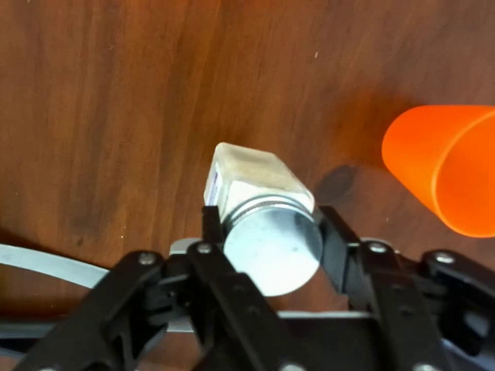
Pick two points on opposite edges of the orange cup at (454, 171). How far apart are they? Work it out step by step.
Real size ≈ 7.7 cm
Opposite edges: (454, 105), (454, 231)
Size in pixels = 231 - 105 = 126 px
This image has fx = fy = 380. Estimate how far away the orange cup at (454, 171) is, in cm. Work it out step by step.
Distance from the camera = focal length × real size / size in pixels = 380 × 7.7 / 126 = 23.2 cm
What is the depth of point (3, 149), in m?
0.283
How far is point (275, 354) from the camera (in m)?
0.073
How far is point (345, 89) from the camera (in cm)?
27.8
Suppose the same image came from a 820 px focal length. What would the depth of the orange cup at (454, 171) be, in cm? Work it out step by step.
Distance from the camera = focal length × real size / size in pixels = 820 × 7.7 / 126 = 50.1 cm
